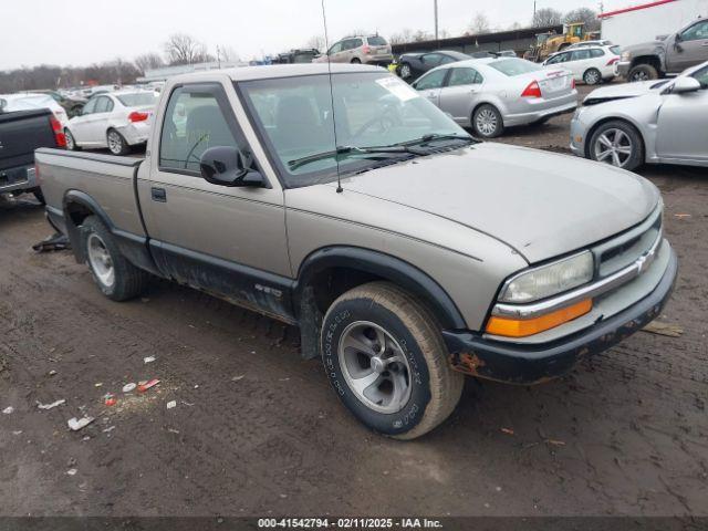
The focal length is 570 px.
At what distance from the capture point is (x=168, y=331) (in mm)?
4582

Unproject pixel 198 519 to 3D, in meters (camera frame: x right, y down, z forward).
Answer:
(-0.71, 1.16, 2.62)

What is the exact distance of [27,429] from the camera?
3.43 metres

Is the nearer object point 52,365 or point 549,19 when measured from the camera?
point 52,365

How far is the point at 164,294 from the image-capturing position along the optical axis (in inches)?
212

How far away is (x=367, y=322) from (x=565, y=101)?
9903mm

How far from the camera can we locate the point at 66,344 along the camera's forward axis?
451 centimetres

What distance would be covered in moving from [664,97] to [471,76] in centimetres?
514

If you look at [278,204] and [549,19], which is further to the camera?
[549,19]

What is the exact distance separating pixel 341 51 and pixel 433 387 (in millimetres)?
27726

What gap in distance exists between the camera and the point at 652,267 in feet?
9.80

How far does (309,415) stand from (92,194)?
9.24ft

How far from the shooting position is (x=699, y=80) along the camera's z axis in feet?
22.5

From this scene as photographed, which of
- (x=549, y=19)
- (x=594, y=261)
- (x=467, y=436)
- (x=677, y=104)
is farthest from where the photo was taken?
(x=549, y=19)

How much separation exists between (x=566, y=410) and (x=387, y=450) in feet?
3.39

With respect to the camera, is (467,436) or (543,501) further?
(467,436)

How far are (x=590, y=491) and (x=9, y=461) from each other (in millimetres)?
3015

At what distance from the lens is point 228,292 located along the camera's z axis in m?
3.77

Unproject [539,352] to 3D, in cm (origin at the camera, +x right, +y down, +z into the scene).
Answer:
(78, 36, 240)

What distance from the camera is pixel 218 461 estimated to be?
298 cm

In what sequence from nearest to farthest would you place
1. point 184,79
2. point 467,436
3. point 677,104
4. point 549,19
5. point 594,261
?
1. point 594,261
2. point 467,436
3. point 184,79
4. point 677,104
5. point 549,19

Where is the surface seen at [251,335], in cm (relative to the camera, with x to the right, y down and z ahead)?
(-78, 54, 436)

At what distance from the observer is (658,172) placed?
25.6ft
